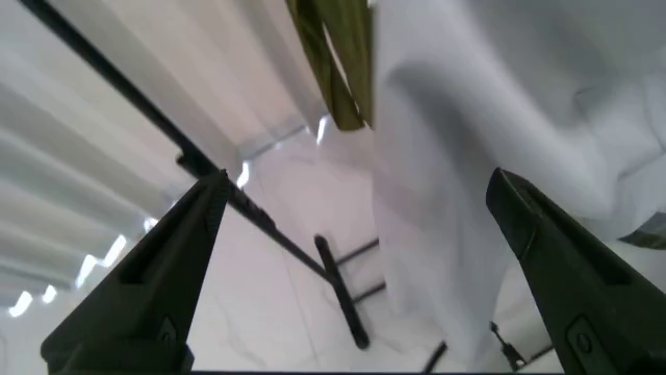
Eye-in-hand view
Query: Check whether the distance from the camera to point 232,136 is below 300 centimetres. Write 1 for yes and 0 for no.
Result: 1
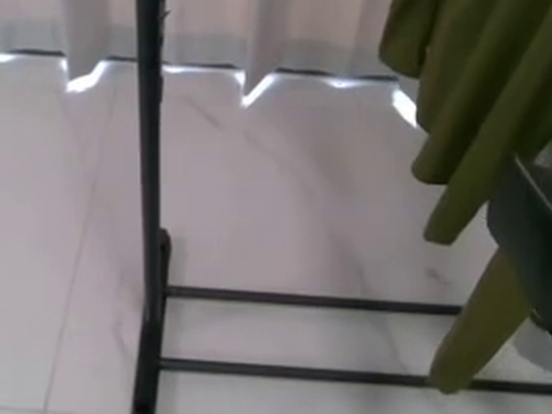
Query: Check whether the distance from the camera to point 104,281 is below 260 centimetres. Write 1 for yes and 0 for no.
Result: 1
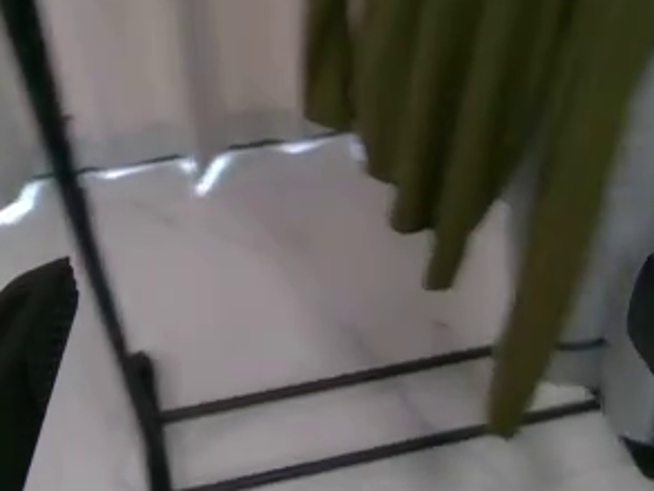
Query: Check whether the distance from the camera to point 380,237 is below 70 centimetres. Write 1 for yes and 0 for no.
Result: 0
